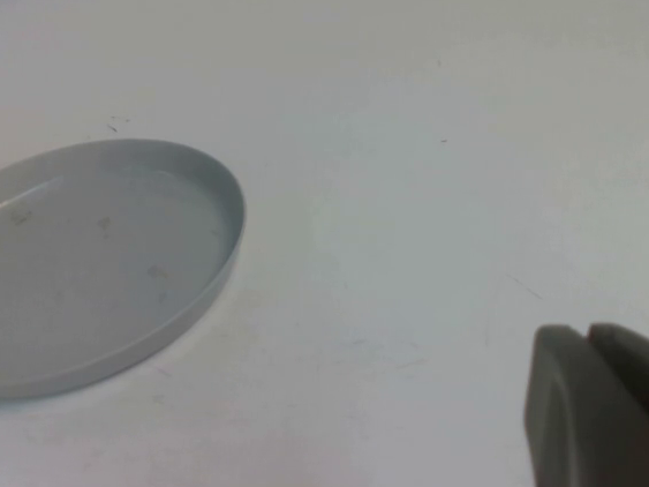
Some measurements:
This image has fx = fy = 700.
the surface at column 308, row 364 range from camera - 30.5 cm
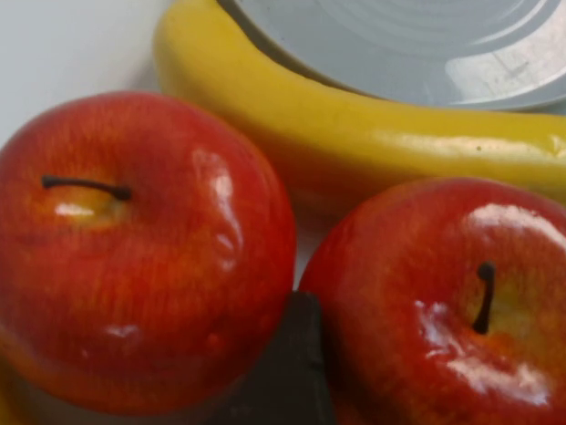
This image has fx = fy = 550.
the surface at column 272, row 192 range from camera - 13.0 cm
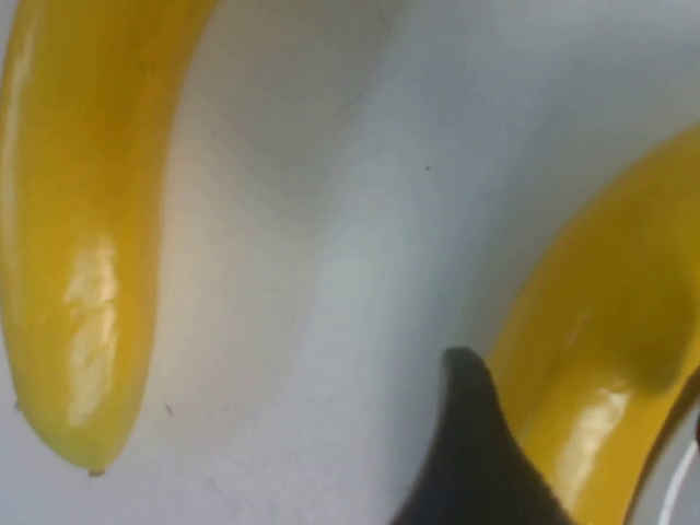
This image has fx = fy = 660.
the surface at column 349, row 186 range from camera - 17.5 cm
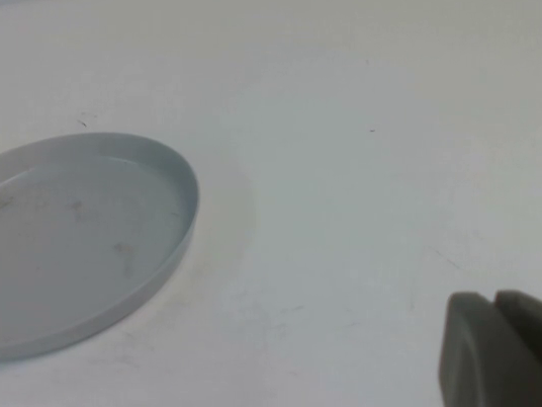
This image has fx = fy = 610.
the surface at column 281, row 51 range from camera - 53.1 cm
